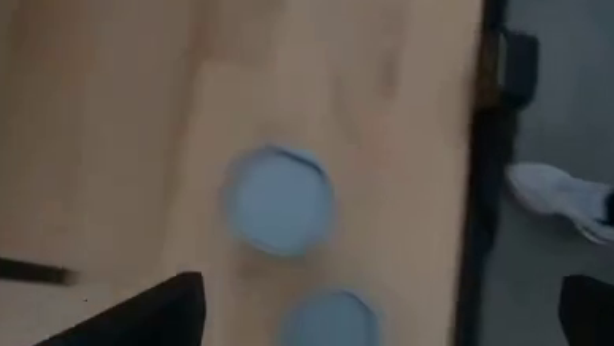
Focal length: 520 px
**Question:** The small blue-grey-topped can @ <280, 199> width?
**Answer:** 64 mm

